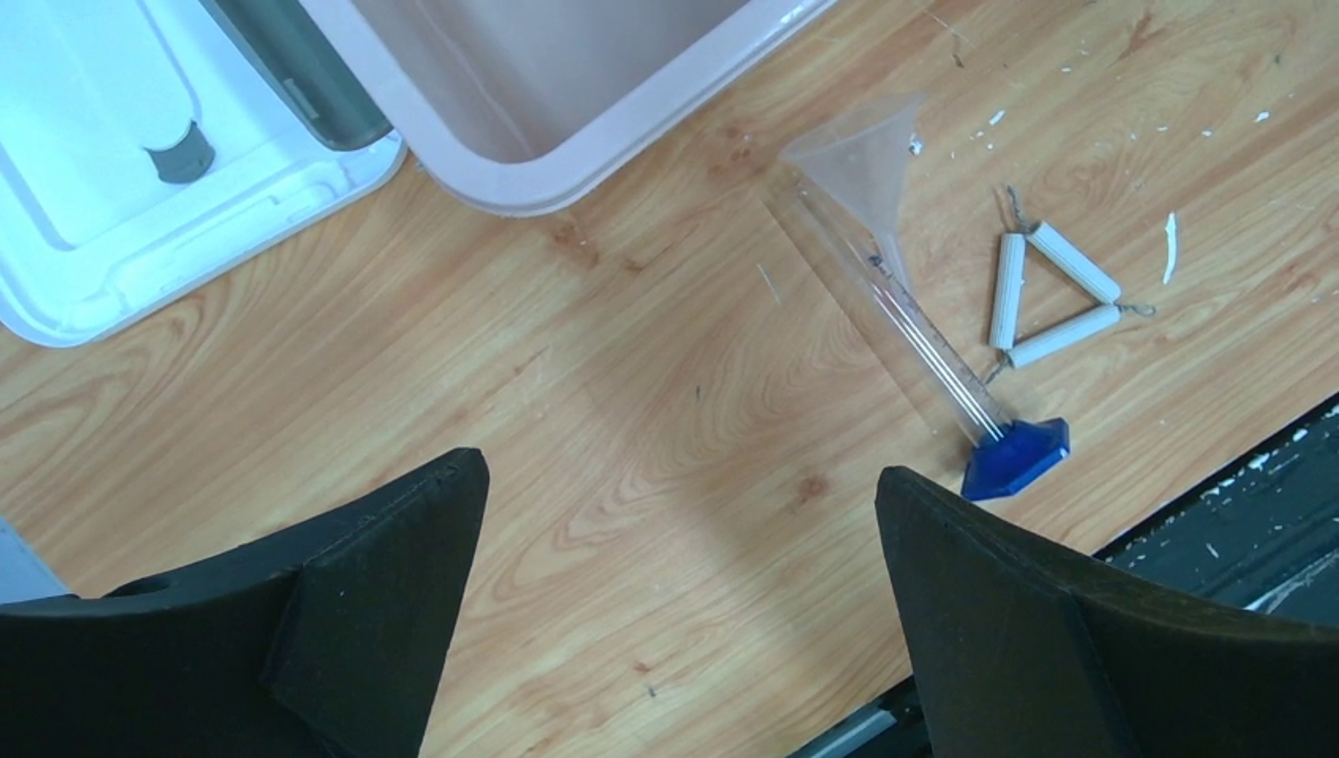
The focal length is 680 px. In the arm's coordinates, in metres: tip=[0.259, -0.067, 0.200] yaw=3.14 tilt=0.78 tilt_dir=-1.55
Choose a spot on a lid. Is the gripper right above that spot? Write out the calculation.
Lid: at (165, 166)
Spot straight below the gripper: (690, 387)
Gap right in the picture: about -0.251 m
Gap up in the picture: about 0.102 m
Picture right, in the arm's axes = (cos(yaw), sin(yaw)) = (cos(3.14), sin(3.14)) = (-1.000, 0.002)
Picture up, in the arm's axes = (-sin(yaw), cos(yaw)) = (-0.002, -1.000)
Move = gap right * picture right + gap up * picture up = -0.251 * (-1.000, 0.002) + 0.102 * (-0.002, -1.000) = (0.251, -0.103) m
Goal = tip + move = (0.259, -0.067) + (0.251, -0.103) = (0.510, -0.170) m
Length of the move = sqrt(0.251^2 + (-0.103)^2) = 0.271 m
Lined up (within 0.02 m)? 0.271 >= 0.02, so no
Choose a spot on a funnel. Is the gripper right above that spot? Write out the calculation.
Funnel: at (853, 150)
Spot straight below the gripper: (690, 387)
Gap right in the picture: about 0.072 m
Gap up in the picture: about 0.111 m
Picture right, in the arm's axes = (cos(yaw), sin(yaw)) = (cos(3.14), sin(3.14)) = (-1.000, 0.002)
Picture up, in the arm's axes = (-sin(yaw), cos(yaw)) = (-0.002, -1.000)
Move = gap right * picture right + gap up * picture up = 0.072 * (-1.000, 0.002) + 0.111 * (-0.002, -1.000) = (-0.072, -0.111) m
Goal = tip + move = (0.259, -0.067) + (-0.072, -0.111) = (0.187, -0.178) m
Length of the move = sqrt((-0.072)^2 + (-0.111)^2) = 0.132 m
Lined up (within 0.02 m)? 0.132 >= 0.02, so no
